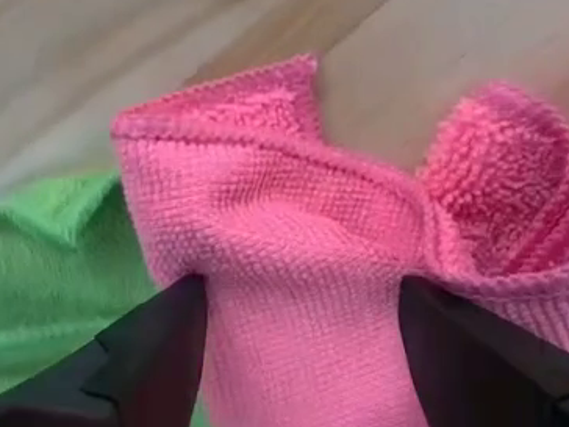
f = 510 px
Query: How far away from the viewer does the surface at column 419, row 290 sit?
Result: 98 mm
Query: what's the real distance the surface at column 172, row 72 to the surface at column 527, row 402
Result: 97 mm
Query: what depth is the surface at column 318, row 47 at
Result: 117 mm
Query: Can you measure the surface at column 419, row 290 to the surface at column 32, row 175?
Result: 100 mm
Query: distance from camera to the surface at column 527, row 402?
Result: 66 mm
